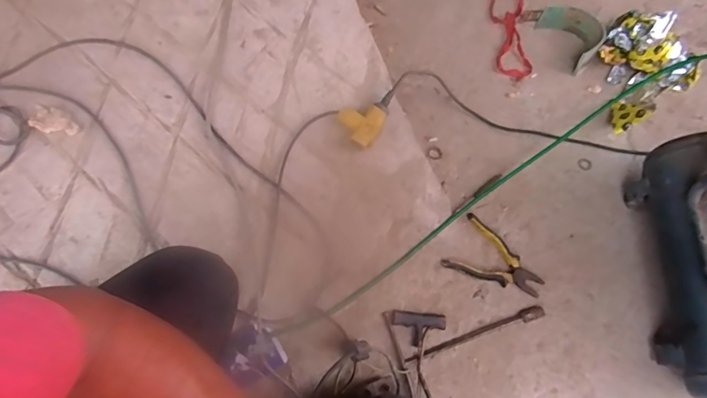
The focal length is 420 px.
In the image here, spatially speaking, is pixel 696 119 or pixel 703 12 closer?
pixel 696 119

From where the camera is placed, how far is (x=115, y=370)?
0.338 metres

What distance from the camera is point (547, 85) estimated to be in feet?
3.310

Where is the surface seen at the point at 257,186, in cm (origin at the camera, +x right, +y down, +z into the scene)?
(-18.3, -2.3, 80.1)

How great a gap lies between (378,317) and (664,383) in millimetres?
530

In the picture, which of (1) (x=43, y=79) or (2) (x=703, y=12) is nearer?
(1) (x=43, y=79)

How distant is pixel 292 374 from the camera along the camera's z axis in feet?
2.320

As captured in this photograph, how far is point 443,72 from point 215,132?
0.554 meters

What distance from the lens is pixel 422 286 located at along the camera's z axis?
78.9 centimetres

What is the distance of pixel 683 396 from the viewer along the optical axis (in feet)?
2.460

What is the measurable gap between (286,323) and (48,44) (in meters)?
0.704

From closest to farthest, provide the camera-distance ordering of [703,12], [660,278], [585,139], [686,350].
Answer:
1. [686,350]
2. [660,278]
3. [585,139]
4. [703,12]

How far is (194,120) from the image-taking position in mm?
810

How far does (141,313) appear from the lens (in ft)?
1.210

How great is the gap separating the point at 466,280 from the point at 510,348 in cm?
14.1

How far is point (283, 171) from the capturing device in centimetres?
81.2

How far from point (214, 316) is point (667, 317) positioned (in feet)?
2.541

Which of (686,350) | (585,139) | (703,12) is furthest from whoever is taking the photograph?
(703,12)

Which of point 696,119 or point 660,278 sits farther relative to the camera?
point 696,119

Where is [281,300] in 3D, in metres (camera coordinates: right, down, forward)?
(-0.130, 0.182, 0.749)

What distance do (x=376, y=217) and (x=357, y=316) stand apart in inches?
7.40

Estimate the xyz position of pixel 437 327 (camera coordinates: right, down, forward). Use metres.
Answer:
(0.152, 0.232, 0.753)

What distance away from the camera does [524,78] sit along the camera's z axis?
1.014 m
